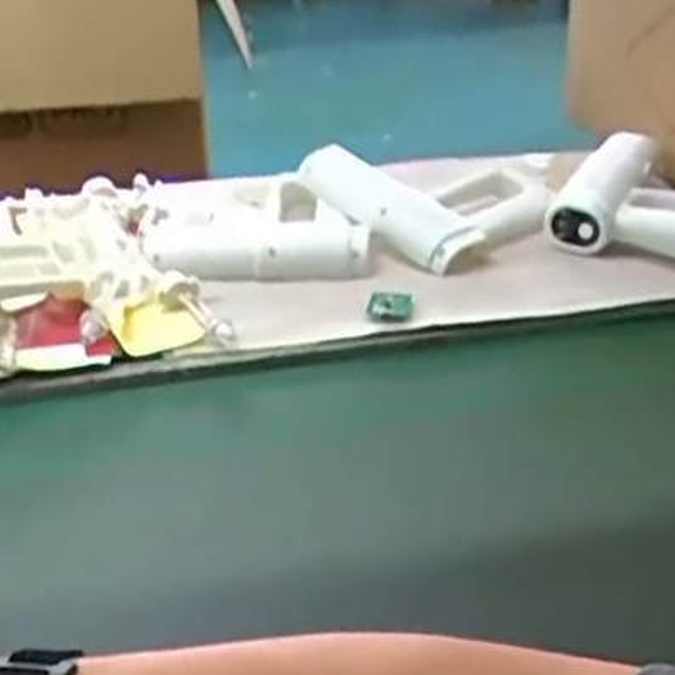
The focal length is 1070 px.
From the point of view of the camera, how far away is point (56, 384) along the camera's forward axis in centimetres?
83.5

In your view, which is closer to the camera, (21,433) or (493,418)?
(21,433)

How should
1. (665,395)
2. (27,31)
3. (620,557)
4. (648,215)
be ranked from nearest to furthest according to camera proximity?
(620,557) → (665,395) → (648,215) → (27,31)

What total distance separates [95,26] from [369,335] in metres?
0.79

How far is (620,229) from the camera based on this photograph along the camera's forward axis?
994 millimetres

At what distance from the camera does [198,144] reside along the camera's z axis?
161.4 cm

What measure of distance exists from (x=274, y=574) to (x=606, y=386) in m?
0.31

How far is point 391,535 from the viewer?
0.92m

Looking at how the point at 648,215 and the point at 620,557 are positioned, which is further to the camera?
the point at 648,215

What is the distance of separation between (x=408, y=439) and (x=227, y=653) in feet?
1.76

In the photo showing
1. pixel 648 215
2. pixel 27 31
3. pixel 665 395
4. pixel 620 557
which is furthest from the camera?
pixel 27 31

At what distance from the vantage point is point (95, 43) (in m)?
1.51

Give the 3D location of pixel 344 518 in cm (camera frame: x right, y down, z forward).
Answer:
(0.6, 15.5, 91.5)

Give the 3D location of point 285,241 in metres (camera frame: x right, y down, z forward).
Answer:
(-0.050, -0.091, 1.021)

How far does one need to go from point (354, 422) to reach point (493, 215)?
0.24 meters

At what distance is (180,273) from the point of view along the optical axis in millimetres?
930

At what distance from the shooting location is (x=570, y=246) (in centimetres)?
100.0

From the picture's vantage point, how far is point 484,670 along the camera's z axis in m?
0.35

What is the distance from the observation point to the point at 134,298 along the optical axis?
0.92 metres

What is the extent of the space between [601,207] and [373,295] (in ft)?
0.75

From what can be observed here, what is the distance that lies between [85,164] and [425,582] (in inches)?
40.55

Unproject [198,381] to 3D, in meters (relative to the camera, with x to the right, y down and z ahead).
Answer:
(-0.110, 0.035, 0.851)

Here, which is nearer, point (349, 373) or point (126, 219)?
point (349, 373)
